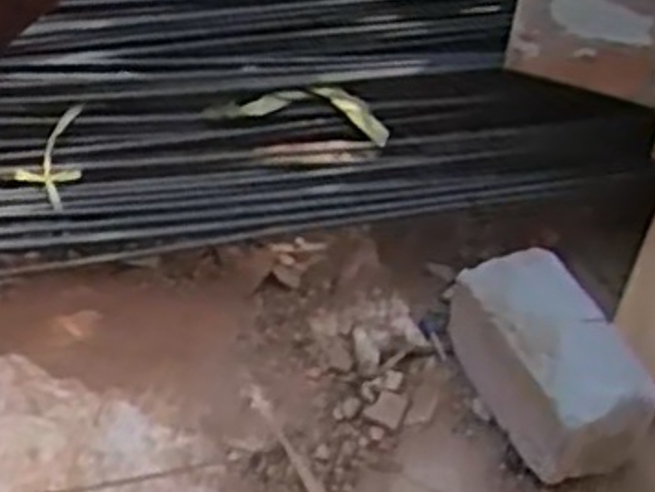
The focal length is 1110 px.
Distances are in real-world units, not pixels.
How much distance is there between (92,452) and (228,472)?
0.408ft

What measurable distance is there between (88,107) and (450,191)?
398 mm

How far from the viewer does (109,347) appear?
1.09m

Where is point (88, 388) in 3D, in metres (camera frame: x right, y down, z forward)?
(-0.227, 0.135, 1.052)

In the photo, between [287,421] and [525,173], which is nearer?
[287,421]

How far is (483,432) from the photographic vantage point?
1.04m

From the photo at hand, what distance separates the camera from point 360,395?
1.05m

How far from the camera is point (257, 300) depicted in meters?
1.14

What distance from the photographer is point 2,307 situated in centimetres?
109.1

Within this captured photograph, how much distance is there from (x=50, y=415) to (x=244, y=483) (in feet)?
0.65

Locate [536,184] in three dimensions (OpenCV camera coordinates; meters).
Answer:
(0.221, -0.065, 1.184)

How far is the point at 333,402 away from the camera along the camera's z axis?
3.430 ft

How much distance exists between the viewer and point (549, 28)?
3.630ft

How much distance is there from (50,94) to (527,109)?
52.5 cm

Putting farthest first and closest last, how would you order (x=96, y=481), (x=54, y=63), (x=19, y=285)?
1. (x=54, y=63)
2. (x=19, y=285)
3. (x=96, y=481)

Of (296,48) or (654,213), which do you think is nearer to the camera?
(654,213)

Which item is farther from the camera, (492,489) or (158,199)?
(158,199)

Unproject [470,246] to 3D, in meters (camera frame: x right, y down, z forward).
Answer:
(0.151, 0.001, 1.185)

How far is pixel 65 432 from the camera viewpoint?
40.23 inches

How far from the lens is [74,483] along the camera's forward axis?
98.4 cm

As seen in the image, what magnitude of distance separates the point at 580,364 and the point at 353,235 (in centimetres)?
32.1

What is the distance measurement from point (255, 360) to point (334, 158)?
9.91 inches

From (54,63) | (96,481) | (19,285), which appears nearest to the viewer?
(96,481)
